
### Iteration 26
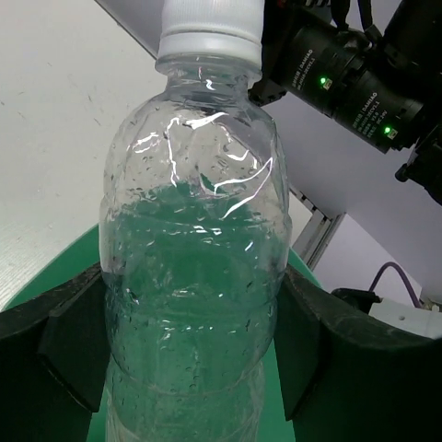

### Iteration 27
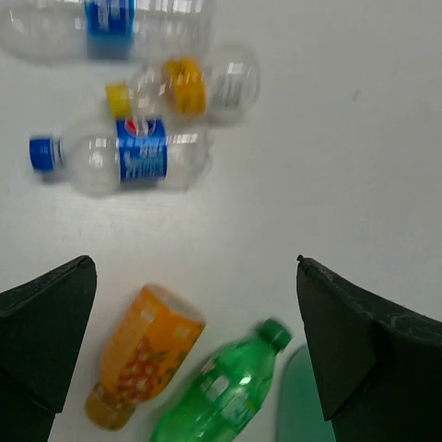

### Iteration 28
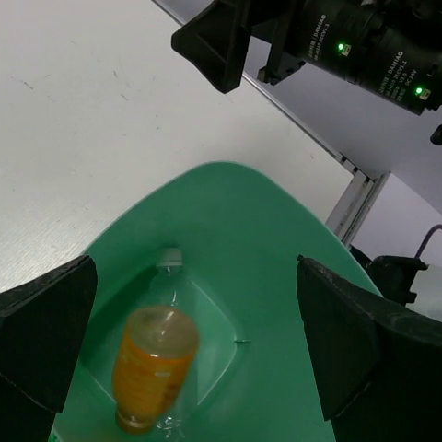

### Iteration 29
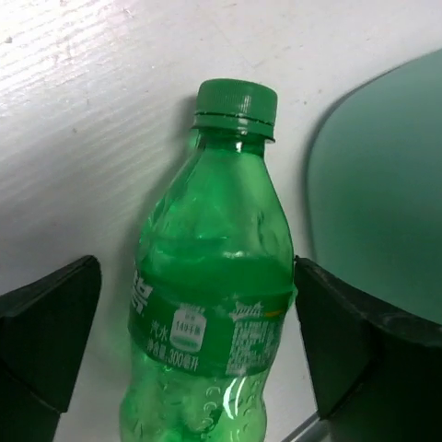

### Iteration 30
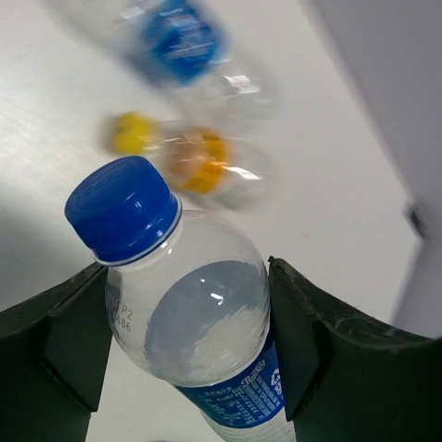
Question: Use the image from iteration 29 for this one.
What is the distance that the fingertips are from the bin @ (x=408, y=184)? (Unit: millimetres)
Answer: 86

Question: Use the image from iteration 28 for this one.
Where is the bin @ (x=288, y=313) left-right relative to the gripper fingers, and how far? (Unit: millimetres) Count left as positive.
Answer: -85

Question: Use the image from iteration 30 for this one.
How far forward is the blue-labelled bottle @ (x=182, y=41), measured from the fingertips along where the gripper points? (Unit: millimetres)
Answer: 194

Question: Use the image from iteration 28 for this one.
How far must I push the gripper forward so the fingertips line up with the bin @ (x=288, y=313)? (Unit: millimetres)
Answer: 77

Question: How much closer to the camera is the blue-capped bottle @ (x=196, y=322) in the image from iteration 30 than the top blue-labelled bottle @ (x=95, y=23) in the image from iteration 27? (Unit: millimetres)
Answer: 204

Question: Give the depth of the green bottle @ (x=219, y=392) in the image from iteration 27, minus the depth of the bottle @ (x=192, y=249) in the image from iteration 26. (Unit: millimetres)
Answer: 201

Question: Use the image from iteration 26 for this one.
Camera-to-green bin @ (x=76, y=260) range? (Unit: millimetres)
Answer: 210

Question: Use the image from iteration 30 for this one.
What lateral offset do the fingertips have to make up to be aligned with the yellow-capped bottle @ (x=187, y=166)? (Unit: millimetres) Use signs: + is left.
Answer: 12

